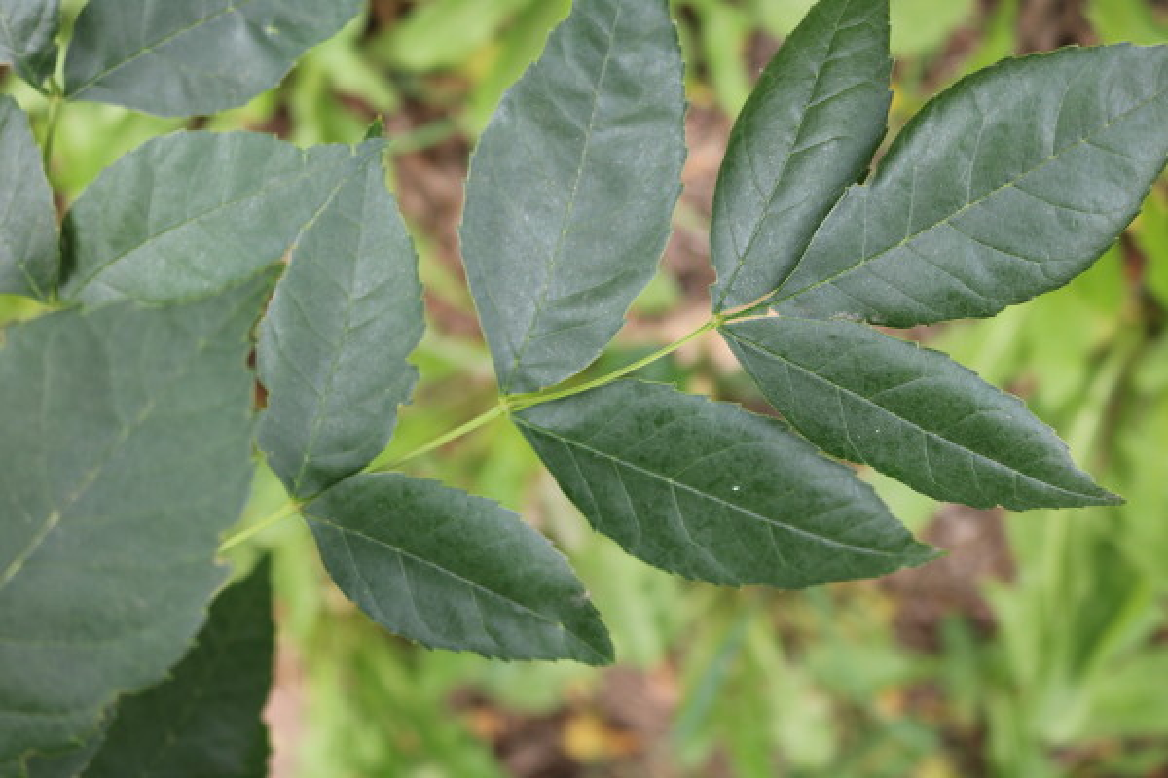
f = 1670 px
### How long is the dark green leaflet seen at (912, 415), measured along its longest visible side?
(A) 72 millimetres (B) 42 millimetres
A

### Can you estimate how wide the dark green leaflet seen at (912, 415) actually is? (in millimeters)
22 millimetres

